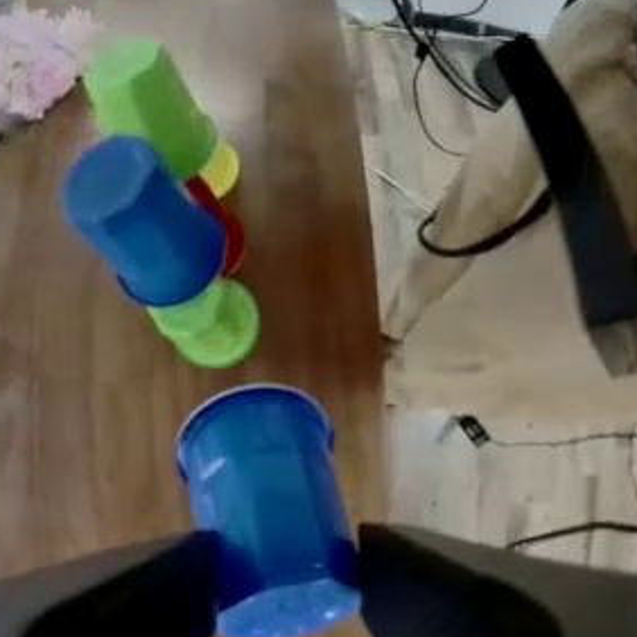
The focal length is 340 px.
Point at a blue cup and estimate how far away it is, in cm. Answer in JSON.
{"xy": [254, 455], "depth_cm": 10.9}
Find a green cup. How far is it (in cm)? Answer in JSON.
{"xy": [138, 93], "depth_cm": 14.6}
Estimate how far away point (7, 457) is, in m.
0.281
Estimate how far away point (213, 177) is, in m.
0.277
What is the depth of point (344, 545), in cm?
9.8
